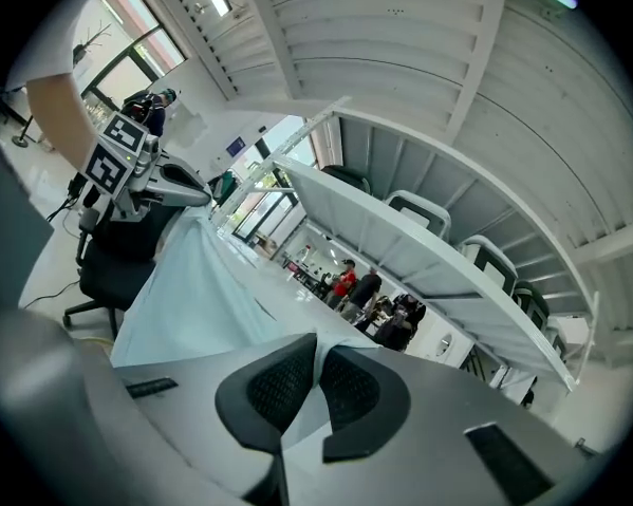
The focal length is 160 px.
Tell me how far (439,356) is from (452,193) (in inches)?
137.51

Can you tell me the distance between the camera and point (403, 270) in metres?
0.790

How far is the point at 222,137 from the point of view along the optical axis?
2712 mm

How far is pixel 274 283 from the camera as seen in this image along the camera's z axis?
1.884 ft

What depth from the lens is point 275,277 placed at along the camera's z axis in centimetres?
68.5

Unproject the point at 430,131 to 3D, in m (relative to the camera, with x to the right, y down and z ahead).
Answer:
(1.083, -1.155, 1.095)

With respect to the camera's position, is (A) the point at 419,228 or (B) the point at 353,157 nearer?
(A) the point at 419,228

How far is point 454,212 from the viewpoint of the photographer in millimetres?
692

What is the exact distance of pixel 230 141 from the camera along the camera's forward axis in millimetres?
2907

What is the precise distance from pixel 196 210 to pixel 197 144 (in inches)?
146.26

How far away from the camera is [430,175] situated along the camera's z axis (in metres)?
0.636

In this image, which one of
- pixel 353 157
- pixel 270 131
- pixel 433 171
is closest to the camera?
pixel 433 171

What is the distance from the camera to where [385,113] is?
1.246 meters

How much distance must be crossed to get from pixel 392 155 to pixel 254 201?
5.034 metres

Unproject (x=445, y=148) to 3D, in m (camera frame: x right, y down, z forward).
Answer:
(0.515, -0.418, 0.462)

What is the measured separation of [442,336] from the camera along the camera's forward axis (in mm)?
2705

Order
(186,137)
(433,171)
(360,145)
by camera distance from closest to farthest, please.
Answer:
(433,171), (360,145), (186,137)

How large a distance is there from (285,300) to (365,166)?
0.909 meters

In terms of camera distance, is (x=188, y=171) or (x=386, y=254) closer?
(x=188, y=171)

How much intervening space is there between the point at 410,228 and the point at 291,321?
422 millimetres

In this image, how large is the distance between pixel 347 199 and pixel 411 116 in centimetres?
161.2

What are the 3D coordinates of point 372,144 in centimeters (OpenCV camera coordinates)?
(29.5, -57.5, 71.9)

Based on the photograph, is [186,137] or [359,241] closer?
[359,241]
